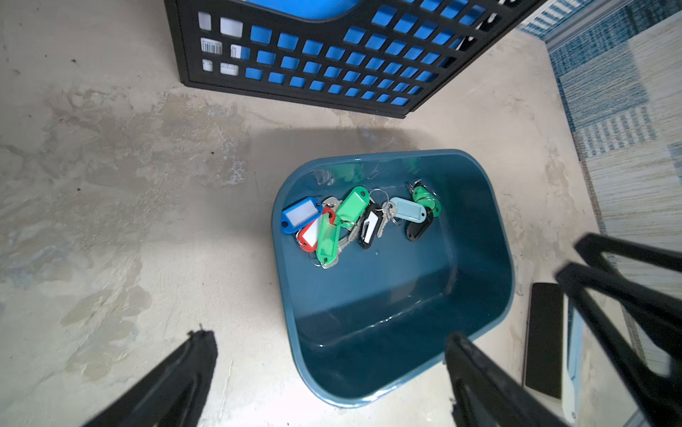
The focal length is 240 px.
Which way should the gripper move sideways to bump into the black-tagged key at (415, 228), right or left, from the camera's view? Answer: Right.
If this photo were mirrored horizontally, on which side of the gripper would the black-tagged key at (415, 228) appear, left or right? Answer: Left.
